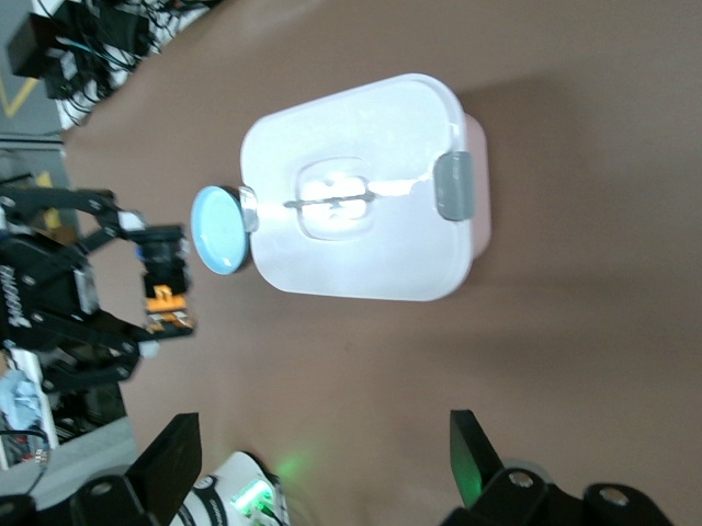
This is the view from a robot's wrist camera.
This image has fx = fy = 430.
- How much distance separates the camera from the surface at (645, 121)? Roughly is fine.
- 44 centimeters.
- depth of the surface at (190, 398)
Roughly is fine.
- 113 centimeters.
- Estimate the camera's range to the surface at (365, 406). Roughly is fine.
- 75 centimeters.
